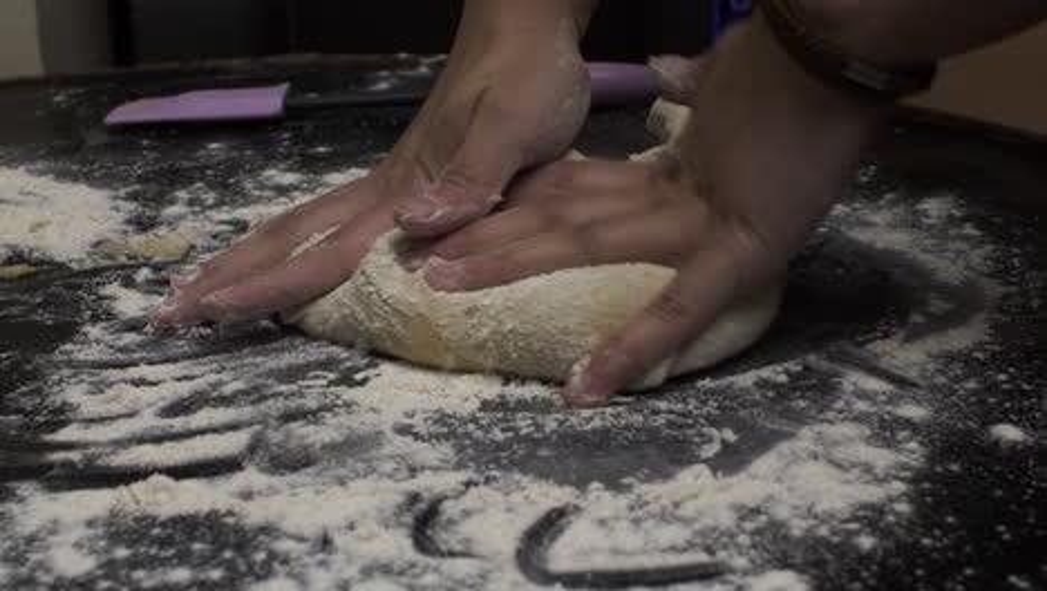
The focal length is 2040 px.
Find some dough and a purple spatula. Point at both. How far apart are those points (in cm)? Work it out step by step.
Dough: at (513, 319), depth ≈ 73.4 cm
Purple spatula: at (289, 104), depth ≈ 107.1 cm
Gap in the image plane ≈ 16.1 cm
Depth gap = 107.1 − 73.4 = 33.7 cm
Total distance = √(gap in the image plane² + depth gap²) = √(16.1² + 33.7²) = 37.3 cm
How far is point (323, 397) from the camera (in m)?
0.727
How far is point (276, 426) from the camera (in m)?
0.707
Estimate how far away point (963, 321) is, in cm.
78.9
